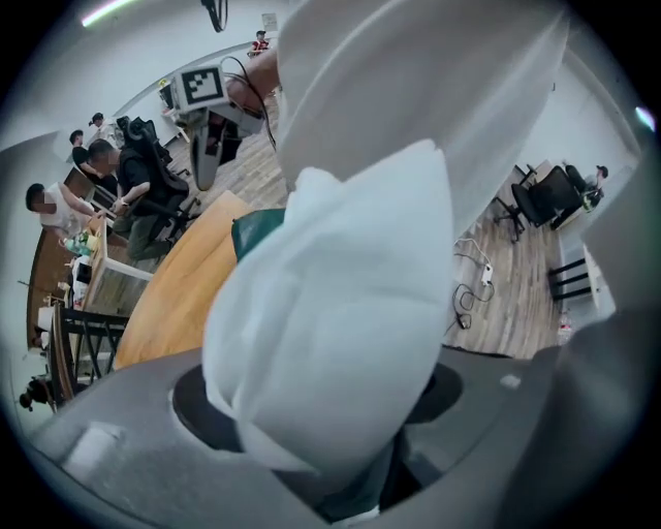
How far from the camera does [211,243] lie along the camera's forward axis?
43.2 cm

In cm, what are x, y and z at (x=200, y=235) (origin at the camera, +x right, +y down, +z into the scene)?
(-42.7, -9.3, 44.2)

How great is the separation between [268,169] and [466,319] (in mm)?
2512

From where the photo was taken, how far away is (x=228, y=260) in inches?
16.24

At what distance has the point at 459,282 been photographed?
1.185 m

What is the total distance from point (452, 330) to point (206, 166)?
5.544 feet

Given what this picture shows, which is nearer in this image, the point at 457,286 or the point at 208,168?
the point at 208,168

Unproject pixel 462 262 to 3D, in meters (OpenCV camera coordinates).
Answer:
(1.325, 0.007, 1.247)

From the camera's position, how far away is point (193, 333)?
34.2 centimetres

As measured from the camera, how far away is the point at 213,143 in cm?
16.6

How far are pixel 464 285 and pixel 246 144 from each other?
10.384ft

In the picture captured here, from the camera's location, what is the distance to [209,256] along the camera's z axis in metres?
0.416

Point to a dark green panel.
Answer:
(258, 229)

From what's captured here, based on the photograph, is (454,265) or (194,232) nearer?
(194,232)

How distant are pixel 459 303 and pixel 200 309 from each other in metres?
1.730

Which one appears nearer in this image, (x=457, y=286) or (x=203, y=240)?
(x=203, y=240)

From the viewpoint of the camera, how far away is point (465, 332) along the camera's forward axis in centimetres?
103.7

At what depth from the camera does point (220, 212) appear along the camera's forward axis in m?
0.469
